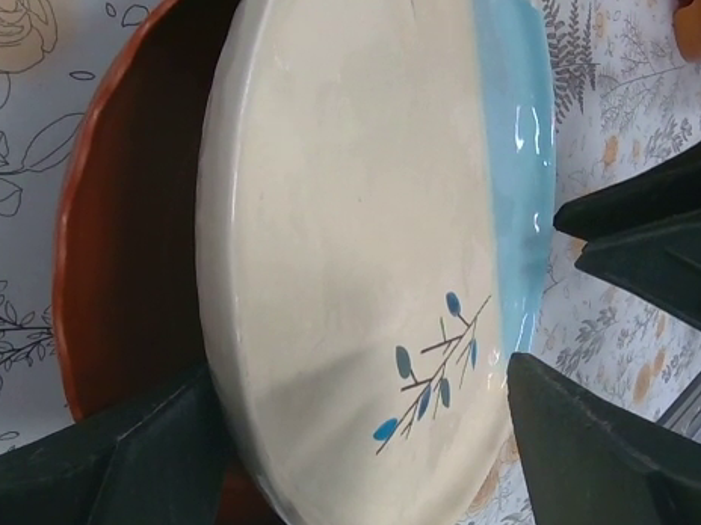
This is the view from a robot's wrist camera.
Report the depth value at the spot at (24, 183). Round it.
6 inches
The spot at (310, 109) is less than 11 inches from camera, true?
yes
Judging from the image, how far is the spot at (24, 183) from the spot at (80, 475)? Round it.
4 inches
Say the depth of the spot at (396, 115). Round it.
6 inches
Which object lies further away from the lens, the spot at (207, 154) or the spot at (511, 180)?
the spot at (511, 180)
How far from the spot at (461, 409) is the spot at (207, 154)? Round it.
6 inches
